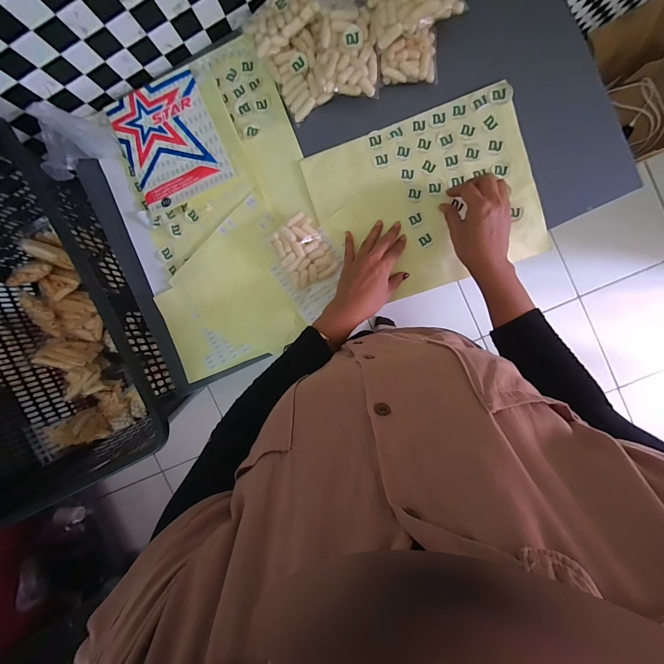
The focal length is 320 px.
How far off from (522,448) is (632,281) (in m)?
1.586

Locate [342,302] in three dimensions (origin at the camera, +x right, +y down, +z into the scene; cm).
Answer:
(1.5, -4.1, 44.5)

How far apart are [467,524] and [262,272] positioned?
1.484 feet

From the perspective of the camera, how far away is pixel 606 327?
1.379m

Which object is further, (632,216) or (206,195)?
(632,216)

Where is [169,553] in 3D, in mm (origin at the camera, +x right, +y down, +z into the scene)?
(-114, 156, 225)

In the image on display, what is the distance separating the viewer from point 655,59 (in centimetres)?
102.5

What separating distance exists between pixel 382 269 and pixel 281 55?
370 millimetres

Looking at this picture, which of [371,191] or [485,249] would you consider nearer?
[485,249]

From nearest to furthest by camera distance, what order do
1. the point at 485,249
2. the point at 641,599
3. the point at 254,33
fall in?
the point at 641,599, the point at 485,249, the point at 254,33

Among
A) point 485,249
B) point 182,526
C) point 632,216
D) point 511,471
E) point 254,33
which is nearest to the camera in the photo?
point 511,471

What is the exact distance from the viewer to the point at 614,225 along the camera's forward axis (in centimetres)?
126.0

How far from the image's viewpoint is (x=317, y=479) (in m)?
0.218

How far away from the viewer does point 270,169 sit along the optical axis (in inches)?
20.29

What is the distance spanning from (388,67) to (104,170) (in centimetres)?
48.7

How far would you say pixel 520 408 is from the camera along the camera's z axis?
238 millimetres

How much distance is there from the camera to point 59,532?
131.0cm

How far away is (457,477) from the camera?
0.197 metres

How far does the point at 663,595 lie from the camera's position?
0.143m

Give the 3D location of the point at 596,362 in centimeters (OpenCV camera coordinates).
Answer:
(103.9, 12.1, 125.3)

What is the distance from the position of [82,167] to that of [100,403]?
0.508 meters

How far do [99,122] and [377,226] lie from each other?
50.0 centimetres

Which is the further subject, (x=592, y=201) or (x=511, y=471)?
(x=592, y=201)
